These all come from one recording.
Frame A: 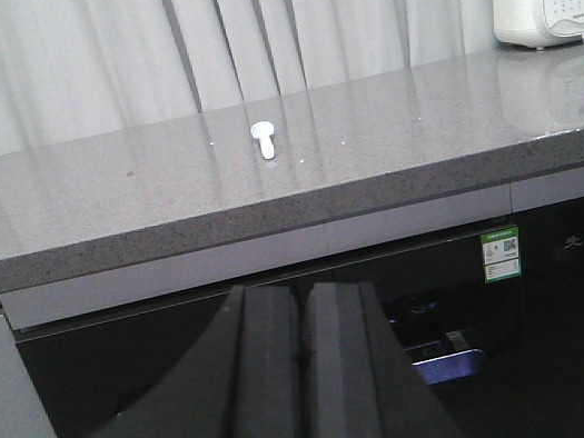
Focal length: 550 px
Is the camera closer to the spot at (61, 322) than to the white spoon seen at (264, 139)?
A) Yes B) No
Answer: A
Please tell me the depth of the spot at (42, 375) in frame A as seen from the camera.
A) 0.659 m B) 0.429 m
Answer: A
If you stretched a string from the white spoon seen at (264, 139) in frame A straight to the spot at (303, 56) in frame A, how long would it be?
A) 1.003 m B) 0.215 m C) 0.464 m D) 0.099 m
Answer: C
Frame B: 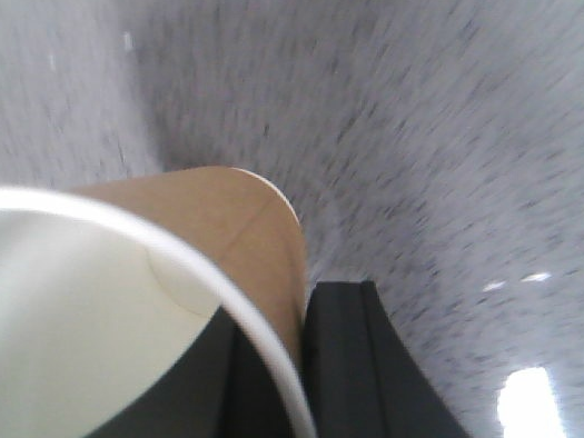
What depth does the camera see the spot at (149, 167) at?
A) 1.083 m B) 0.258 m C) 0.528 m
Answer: B
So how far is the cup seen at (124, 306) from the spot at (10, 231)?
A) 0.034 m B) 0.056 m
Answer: B
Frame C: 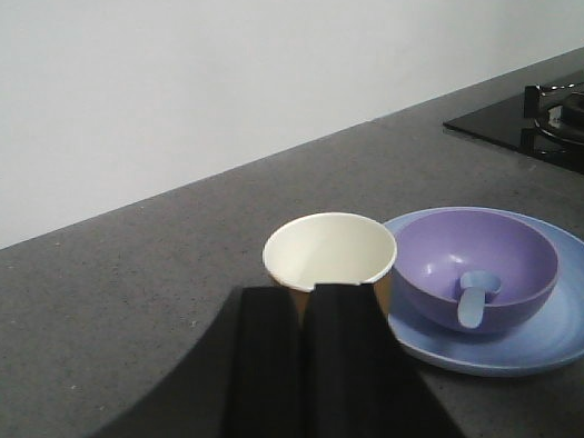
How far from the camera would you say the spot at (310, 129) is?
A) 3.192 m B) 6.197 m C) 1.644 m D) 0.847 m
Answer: D
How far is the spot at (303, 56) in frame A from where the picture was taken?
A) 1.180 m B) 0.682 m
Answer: A
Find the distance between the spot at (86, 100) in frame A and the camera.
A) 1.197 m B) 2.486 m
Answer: A
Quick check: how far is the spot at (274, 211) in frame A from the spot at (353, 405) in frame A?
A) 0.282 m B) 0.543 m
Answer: B
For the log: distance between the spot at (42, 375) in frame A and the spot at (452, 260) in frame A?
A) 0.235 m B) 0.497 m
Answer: B
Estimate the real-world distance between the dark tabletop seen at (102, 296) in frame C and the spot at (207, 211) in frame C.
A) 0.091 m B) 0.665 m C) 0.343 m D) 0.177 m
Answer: D
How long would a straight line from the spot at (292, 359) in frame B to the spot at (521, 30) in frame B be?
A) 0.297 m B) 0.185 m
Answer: B
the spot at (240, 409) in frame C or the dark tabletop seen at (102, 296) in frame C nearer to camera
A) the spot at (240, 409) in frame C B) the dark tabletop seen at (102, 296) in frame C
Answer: A
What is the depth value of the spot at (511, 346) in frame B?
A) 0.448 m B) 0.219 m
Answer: B
